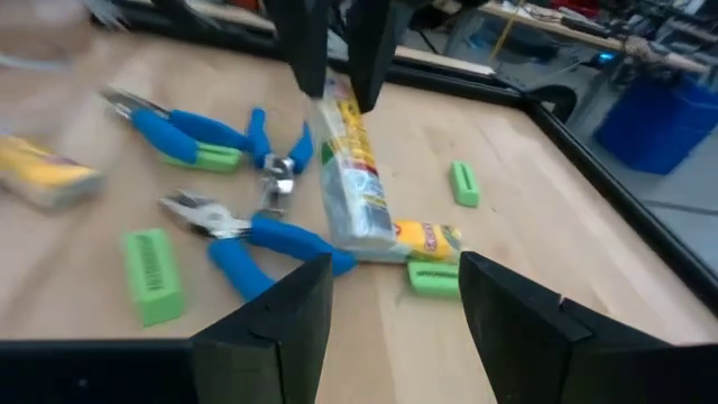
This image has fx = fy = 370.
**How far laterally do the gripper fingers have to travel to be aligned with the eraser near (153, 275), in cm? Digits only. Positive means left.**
12.4

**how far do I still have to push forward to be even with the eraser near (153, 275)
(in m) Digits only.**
0.076

